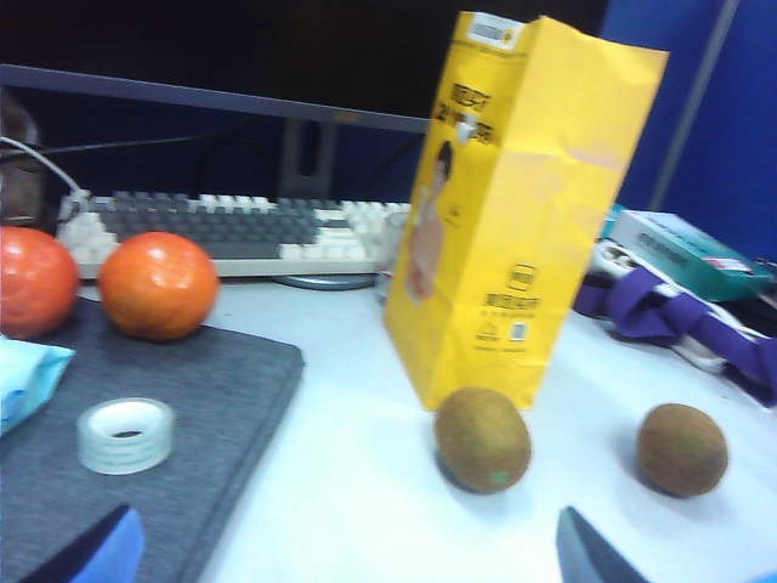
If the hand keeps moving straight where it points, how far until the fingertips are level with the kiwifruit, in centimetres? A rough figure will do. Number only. 21
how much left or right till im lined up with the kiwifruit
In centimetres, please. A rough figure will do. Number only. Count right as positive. 20
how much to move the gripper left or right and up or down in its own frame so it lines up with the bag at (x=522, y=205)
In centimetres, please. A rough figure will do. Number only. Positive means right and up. 9, -5
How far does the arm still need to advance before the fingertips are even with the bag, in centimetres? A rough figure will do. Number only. 29
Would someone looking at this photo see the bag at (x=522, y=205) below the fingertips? no
